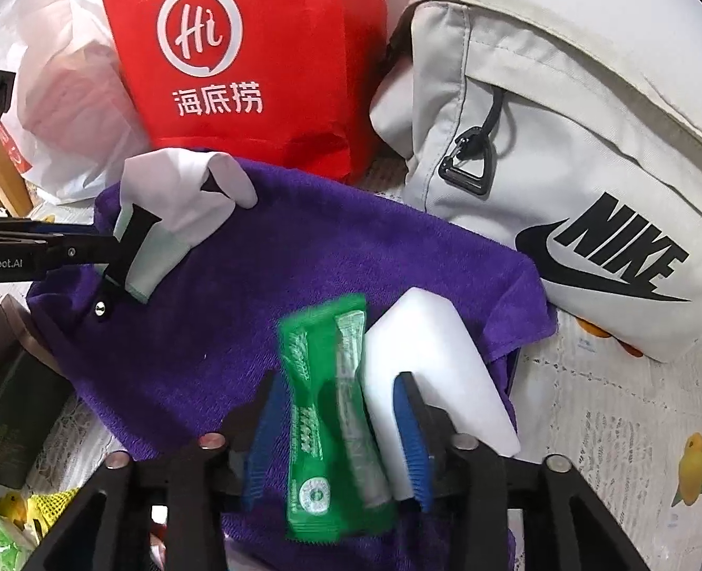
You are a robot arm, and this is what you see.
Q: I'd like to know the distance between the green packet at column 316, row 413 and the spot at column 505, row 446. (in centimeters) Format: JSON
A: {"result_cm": 8.2}
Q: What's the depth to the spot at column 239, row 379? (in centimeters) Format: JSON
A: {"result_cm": 17.2}
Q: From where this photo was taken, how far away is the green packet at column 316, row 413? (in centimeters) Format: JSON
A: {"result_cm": 13.7}
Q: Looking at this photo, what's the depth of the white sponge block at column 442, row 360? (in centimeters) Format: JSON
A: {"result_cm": 11.9}
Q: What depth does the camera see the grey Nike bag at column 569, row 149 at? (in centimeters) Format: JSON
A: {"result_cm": 13.3}
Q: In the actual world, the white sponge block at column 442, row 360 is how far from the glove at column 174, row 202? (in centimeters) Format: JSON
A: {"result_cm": 22.1}
